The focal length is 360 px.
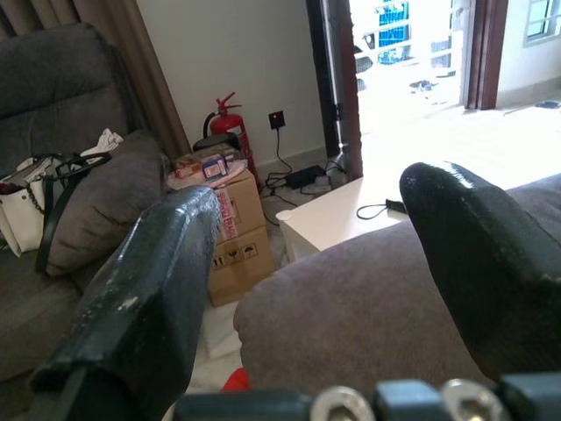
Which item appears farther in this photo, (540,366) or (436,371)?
(436,371)

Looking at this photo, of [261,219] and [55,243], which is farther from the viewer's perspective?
[261,219]

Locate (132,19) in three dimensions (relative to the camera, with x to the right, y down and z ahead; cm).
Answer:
(-54.9, -70.2, 132.8)

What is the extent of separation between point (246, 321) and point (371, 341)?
0.470ft

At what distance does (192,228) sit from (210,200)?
0.020 m

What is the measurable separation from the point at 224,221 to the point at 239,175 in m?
0.145

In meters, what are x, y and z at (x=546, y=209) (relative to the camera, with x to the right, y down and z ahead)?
(0.348, 0.004, 0.457)

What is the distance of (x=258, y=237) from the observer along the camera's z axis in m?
1.125

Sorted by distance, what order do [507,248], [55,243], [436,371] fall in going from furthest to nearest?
1. [55,243]
2. [436,371]
3. [507,248]

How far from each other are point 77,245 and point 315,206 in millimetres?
576

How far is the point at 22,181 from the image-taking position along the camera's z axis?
0.886 metres

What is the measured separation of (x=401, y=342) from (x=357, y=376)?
5.4 centimetres

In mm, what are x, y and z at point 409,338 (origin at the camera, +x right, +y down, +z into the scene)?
(127, 129, 342)

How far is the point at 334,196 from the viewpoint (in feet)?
3.276

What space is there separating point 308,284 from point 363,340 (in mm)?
87

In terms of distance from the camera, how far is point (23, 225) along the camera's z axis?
87.0 centimetres

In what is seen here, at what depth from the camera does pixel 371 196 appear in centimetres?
95.1

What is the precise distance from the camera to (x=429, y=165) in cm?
9.2

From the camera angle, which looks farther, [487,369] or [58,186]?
[58,186]

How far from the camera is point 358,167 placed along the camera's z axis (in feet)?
3.476

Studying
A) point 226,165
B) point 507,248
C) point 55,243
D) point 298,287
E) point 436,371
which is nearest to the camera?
point 507,248

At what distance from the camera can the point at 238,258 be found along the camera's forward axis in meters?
1.131

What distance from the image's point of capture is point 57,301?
0.812 m
